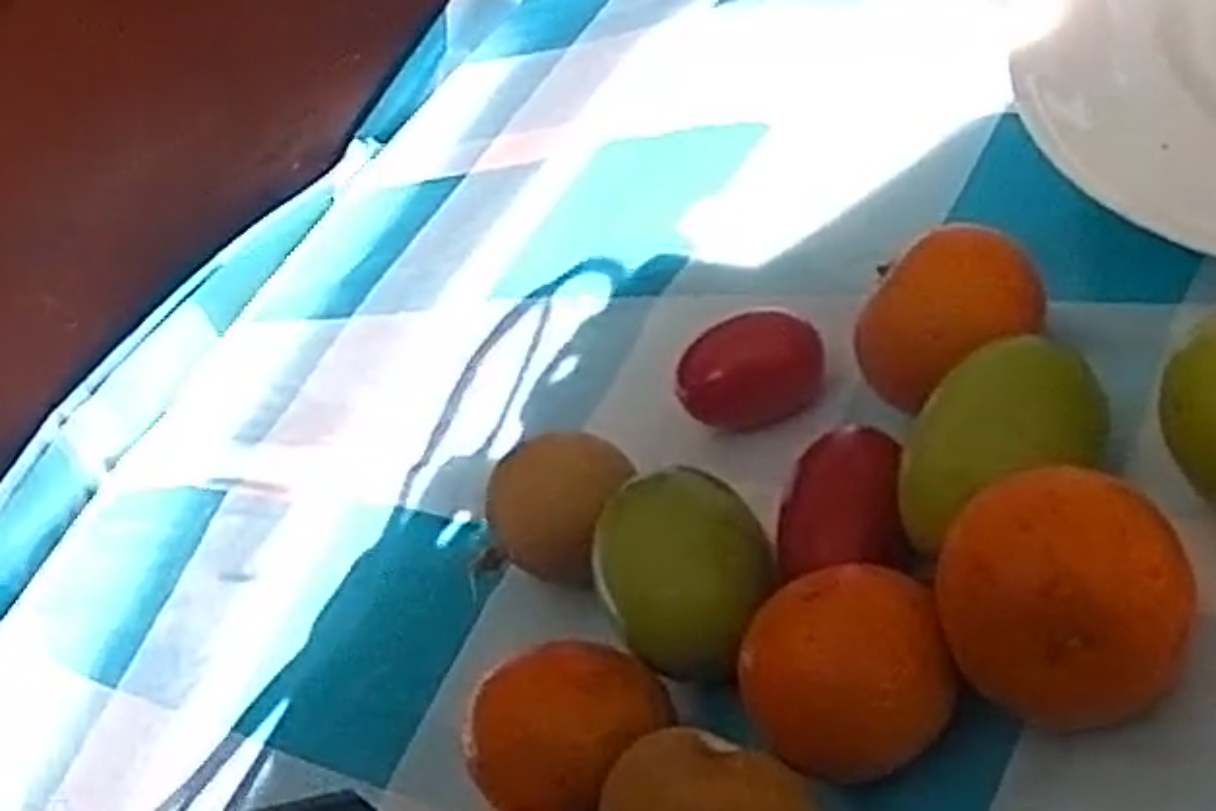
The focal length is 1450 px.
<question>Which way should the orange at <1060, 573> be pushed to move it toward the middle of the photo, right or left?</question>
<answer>left</answer>
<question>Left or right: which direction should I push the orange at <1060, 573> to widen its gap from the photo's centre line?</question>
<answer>right</answer>
